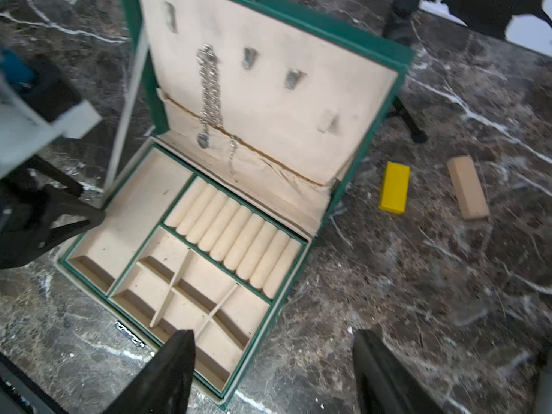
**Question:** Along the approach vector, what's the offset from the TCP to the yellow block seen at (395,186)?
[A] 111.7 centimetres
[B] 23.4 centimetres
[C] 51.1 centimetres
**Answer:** [B]

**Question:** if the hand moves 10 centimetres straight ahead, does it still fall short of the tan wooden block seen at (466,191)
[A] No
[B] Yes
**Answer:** [B]

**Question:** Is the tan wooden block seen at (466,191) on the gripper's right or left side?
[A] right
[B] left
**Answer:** [A]

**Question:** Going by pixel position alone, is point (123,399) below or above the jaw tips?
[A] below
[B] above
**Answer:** [A]

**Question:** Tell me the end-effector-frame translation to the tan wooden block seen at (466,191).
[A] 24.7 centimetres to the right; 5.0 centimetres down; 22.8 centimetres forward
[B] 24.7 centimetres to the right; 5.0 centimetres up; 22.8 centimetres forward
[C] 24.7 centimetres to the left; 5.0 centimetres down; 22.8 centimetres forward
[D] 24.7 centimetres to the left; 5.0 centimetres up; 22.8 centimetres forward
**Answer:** [A]

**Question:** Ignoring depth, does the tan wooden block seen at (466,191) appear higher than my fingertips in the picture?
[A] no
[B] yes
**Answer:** [B]

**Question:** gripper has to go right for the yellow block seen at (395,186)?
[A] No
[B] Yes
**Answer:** [B]

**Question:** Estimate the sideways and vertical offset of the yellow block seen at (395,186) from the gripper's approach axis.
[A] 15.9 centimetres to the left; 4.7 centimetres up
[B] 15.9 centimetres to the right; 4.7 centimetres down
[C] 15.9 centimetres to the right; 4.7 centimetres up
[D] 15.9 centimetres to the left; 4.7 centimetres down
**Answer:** [B]

